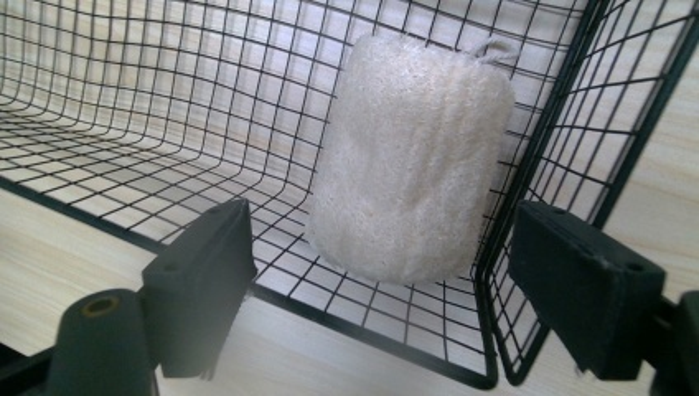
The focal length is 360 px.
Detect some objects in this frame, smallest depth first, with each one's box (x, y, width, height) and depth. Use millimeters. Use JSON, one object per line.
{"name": "beige loofah sponge", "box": [307, 36, 207, 248], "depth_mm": 112}
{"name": "black wire basket", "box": [0, 0, 699, 388], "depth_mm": 213}

